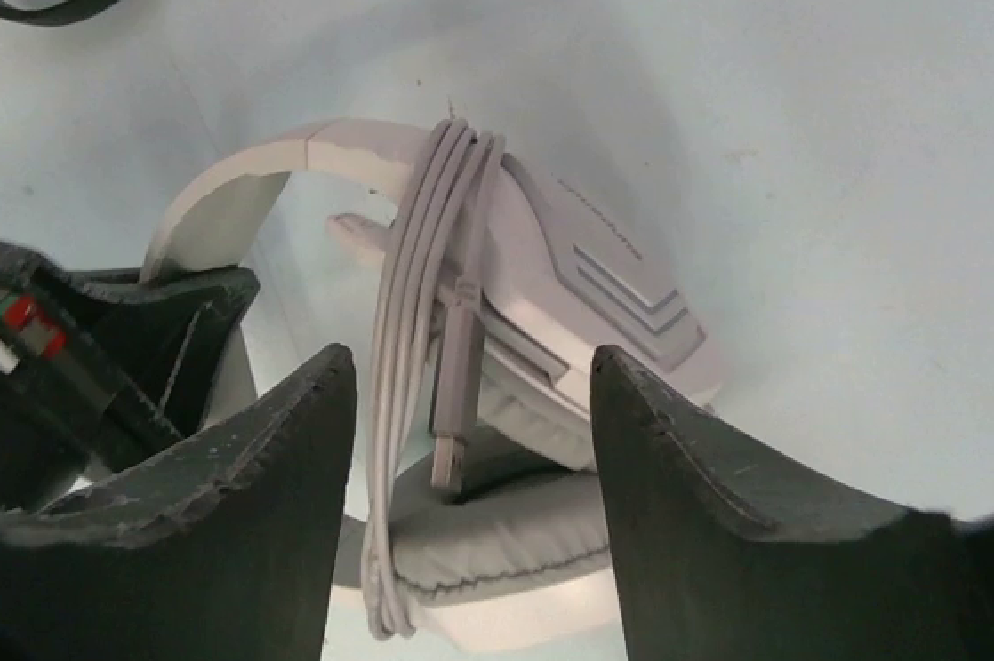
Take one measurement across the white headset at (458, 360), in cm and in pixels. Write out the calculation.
Real span ≈ 17.3 cm
Endpoints: (317, 124), (614, 619)
Apparent span = √((614 − 317)² + (619 − 124)²) = 577 px
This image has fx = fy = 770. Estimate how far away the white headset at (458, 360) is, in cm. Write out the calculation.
Distance from the camera = focal length × real span / apparent span = 770 × 17.3 / 577 = 23.1 cm
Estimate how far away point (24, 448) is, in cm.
21.3
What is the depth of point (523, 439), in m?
0.221
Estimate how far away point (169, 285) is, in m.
0.271
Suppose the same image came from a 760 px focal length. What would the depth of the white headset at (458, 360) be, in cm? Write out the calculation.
Distance from the camera = focal length × real span / apparent span = 760 × 17.3 / 577 = 22.8 cm
